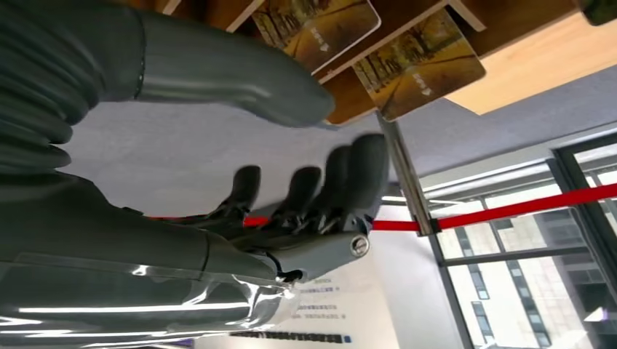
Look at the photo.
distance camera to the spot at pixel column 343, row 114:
7.7 inches
